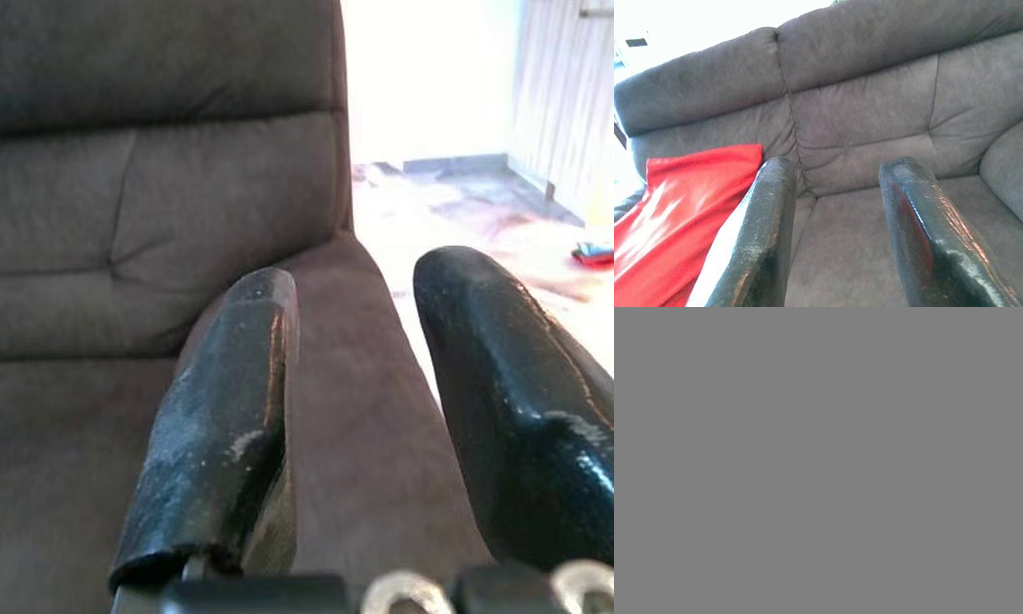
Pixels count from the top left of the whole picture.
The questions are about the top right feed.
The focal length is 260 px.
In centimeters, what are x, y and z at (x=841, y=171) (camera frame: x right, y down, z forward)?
(6.0, 5.9, 74.4)

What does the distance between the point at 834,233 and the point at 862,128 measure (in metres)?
0.290

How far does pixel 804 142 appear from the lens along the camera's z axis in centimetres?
77.9

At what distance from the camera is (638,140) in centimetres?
93.4

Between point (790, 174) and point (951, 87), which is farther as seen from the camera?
point (951, 87)

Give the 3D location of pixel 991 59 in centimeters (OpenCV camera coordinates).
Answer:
(40.3, -21.5, 60.6)

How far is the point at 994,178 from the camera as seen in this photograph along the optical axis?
57.8 cm

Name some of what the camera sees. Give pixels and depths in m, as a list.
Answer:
- red pillow (678,211): 0.675 m

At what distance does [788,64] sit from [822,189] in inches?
14.89

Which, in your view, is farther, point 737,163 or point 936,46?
point 737,163

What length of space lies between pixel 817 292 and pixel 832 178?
0.339 metres

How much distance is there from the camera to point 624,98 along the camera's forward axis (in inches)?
35.33

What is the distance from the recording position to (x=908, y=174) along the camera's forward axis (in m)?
0.078

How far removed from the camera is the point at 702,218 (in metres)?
0.630

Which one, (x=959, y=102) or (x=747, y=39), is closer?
(x=959, y=102)

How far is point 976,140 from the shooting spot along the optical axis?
2.071 ft

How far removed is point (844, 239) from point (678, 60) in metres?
0.759

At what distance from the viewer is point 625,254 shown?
58.9cm
